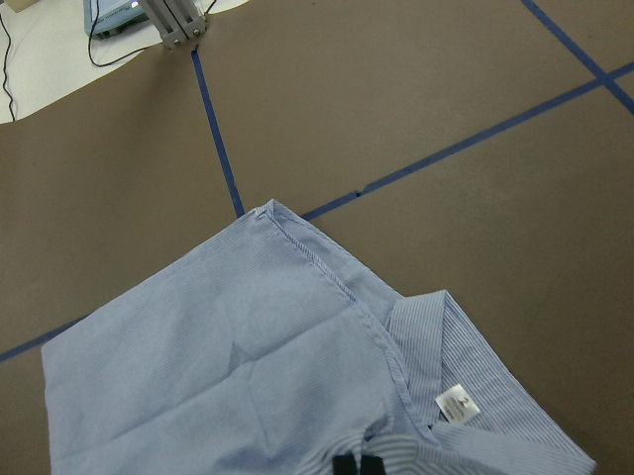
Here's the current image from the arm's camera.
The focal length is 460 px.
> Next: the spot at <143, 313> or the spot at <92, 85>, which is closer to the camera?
The spot at <143, 313>, I think.
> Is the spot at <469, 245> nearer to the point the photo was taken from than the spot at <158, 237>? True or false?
True
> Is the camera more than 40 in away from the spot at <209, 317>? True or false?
False
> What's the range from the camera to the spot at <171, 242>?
Somewhere near 20.4 in.
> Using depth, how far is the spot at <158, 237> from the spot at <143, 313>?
Roughly 3.7 in.
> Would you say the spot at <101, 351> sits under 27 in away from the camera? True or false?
True
